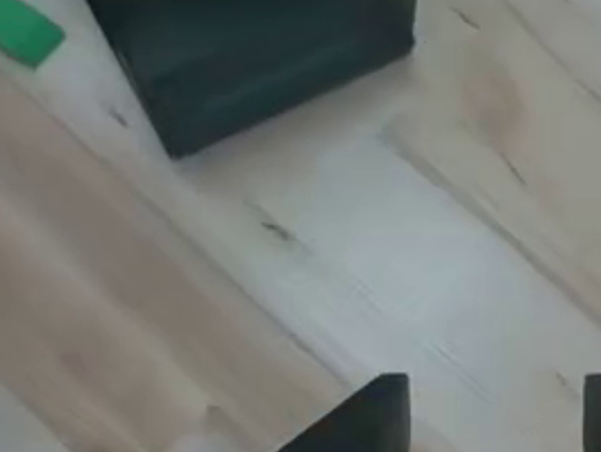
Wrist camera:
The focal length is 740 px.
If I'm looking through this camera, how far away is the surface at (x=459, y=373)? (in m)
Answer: Around 0.253m
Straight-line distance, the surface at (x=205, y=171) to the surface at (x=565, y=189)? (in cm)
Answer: Around 13.7cm
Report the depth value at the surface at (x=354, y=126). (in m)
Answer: Around 0.289m
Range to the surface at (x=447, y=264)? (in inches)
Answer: Around 10.5in
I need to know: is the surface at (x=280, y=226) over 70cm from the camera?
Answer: No
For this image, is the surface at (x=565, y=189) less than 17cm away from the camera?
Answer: No
